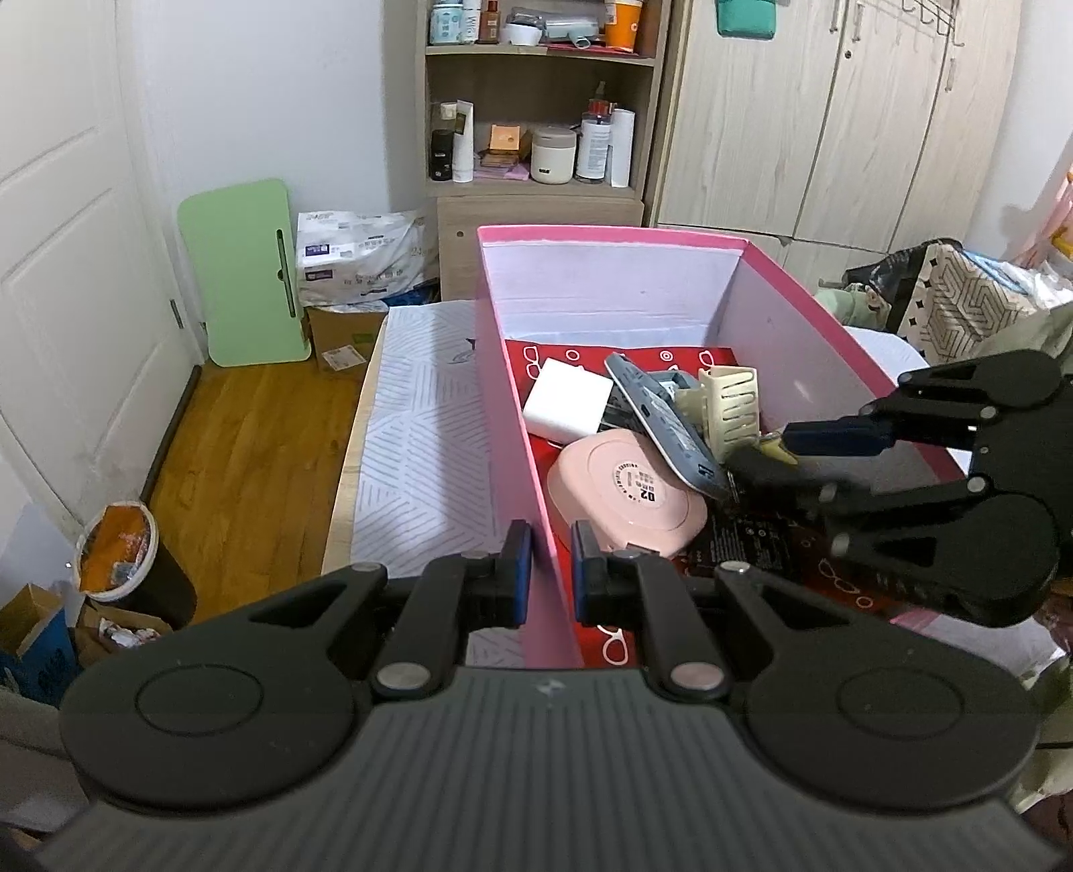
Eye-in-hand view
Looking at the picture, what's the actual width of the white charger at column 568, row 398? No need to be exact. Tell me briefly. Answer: Best guess: 41 millimeters.
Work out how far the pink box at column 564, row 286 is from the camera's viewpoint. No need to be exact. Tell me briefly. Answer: About 341 millimeters from the camera.
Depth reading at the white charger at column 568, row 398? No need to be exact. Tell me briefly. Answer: About 275 millimeters from the camera.
